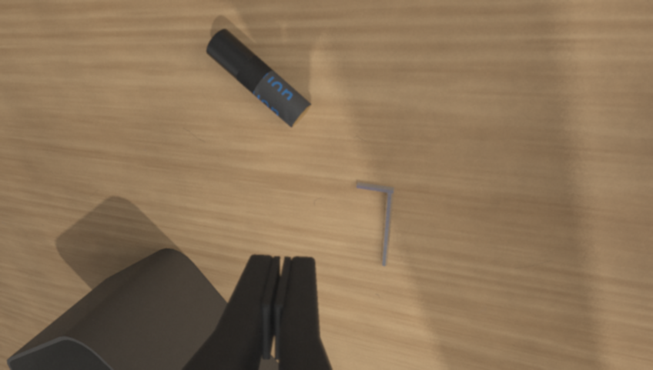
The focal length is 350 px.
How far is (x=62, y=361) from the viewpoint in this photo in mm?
269

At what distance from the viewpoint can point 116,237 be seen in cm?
26.6

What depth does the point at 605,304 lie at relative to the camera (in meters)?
0.165

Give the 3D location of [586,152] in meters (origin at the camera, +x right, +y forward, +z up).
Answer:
(0.101, 0.138, 0.013)

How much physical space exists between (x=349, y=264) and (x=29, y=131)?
233mm

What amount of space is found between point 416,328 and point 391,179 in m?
0.099

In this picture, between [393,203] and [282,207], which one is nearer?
[393,203]

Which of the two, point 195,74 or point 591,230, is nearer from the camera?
point 591,230

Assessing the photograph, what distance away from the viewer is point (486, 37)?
0.131m

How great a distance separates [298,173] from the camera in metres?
0.186

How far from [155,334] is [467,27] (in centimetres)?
22.8

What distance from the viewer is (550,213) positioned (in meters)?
0.154

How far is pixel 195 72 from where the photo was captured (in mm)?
178

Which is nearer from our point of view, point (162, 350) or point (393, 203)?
point (393, 203)

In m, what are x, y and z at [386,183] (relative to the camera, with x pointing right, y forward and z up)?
(0.029, 0.172, 0.001)

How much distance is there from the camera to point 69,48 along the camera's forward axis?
0.645ft

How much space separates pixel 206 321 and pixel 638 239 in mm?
241
